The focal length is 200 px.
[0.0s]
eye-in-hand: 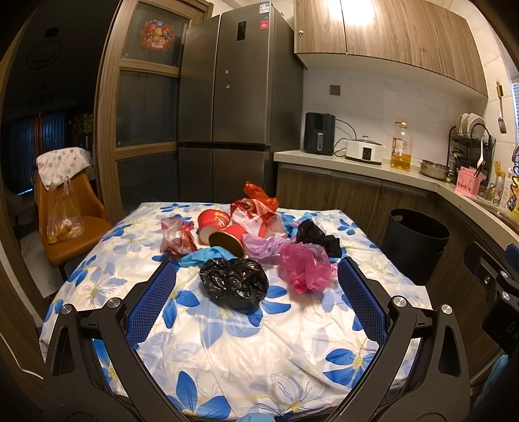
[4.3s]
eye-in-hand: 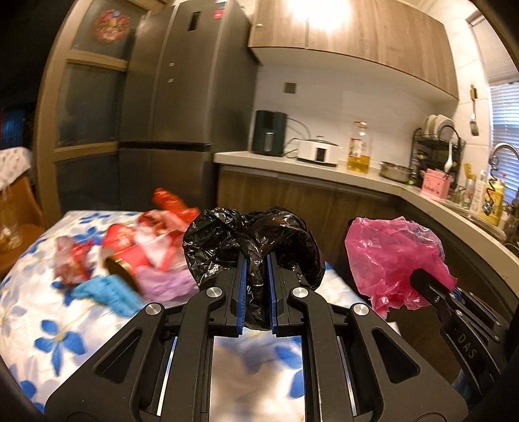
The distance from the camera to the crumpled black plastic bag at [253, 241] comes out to 12 centimetres.
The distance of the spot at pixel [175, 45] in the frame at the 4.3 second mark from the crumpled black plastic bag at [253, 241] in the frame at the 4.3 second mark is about 119 centimetres.
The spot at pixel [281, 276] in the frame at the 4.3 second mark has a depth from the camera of 9 centimetres.
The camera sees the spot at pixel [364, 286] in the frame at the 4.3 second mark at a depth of 15 centimetres.
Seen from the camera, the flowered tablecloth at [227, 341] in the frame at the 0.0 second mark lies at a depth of 22 centimetres.
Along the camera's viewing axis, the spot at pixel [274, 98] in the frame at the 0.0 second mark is 99 centimetres out.
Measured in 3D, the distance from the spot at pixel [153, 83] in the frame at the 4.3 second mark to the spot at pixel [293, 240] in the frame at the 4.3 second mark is 118 centimetres.
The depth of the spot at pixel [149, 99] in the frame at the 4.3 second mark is 88 centimetres.
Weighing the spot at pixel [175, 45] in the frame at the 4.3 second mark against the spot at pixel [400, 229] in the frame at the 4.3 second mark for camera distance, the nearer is the spot at pixel [400, 229] in the frame at the 4.3 second mark.
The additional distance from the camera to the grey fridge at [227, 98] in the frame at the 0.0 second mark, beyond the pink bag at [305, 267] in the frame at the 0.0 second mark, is 73 centimetres.
